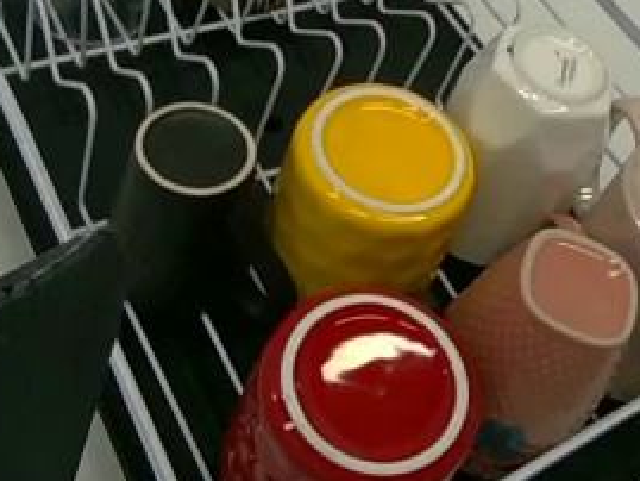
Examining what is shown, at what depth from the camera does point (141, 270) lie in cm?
42.0

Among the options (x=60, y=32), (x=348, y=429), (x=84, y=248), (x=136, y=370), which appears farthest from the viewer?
(x=60, y=32)

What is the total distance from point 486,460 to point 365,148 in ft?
0.467

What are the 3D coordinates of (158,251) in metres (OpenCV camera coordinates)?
(-0.067, 0.004, 0.407)

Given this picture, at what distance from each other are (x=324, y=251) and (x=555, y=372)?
10.9 centimetres

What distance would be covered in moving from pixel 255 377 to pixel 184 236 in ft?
0.256

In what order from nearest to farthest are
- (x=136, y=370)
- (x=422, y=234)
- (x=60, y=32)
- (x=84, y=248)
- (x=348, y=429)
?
(x=84, y=248) → (x=348, y=429) → (x=422, y=234) → (x=136, y=370) → (x=60, y=32)

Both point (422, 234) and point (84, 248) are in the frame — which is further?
point (422, 234)

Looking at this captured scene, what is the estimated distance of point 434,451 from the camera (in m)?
0.330

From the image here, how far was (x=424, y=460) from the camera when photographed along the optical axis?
32.7 cm

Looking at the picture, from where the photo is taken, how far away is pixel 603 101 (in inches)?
16.08

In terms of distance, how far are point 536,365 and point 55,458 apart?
25.7 cm

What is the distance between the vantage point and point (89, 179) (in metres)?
0.507

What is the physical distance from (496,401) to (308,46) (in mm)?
283

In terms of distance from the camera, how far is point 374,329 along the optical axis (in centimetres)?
35.2

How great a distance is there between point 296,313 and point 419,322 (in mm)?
47

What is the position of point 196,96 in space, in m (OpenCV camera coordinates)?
(-0.071, -0.084, 0.545)

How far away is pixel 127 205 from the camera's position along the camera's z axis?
404 millimetres

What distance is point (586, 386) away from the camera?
36.3cm

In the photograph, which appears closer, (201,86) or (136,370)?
(136,370)

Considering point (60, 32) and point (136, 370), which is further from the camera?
point (60, 32)

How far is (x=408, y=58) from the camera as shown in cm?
58.7

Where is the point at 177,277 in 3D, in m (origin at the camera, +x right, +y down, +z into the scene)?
(-0.061, 0.015, 0.418)
